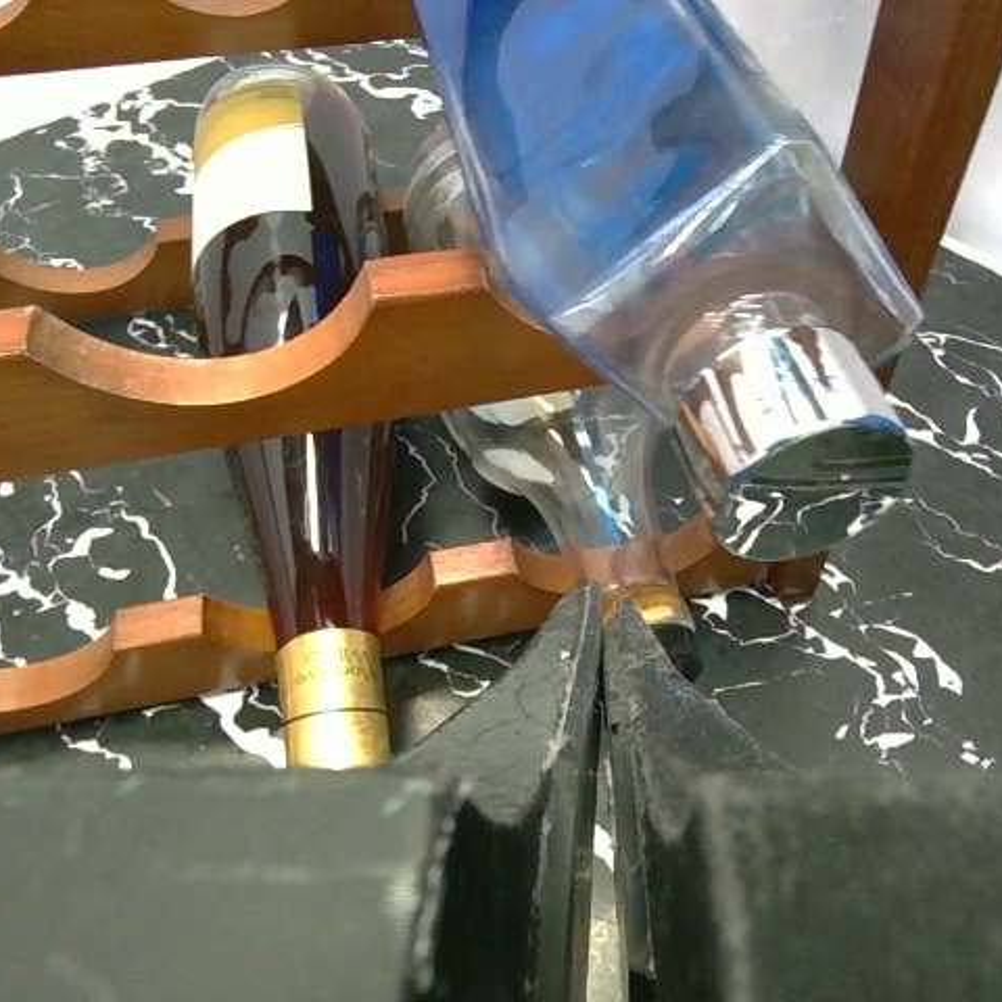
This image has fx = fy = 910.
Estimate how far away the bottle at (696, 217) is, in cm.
15.2
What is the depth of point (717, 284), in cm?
14.8
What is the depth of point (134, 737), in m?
0.289
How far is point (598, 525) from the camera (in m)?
0.285
